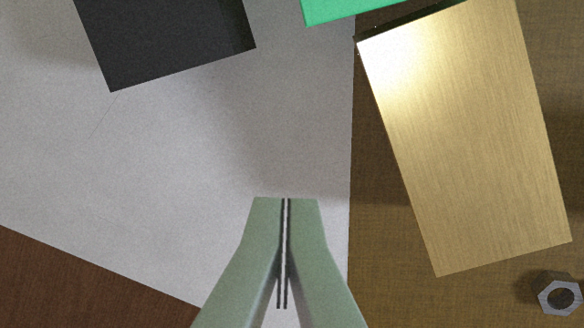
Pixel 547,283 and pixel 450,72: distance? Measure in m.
Approx. 0.19 meters
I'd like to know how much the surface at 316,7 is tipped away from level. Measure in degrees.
Approx. 0 deg
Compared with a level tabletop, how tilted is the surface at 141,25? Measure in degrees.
Approx. 0 deg
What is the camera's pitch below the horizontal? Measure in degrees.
Approx. 71 deg
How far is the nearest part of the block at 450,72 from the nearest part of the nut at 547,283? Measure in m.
Approx. 0.07 meters
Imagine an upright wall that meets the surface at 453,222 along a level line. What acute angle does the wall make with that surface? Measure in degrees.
Approx. 90 deg
